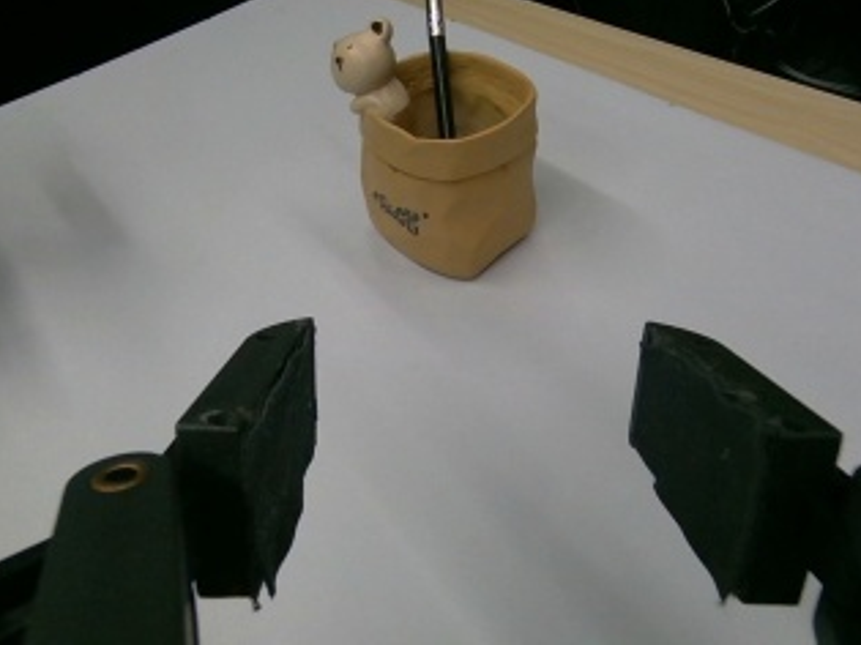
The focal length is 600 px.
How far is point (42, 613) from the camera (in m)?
0.05
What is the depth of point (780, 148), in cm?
31.7
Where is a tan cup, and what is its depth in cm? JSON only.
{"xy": [449, 187], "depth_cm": 24.3}
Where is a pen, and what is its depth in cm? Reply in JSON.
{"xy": [435, 25], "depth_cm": 26.3}
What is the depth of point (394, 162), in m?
0.25
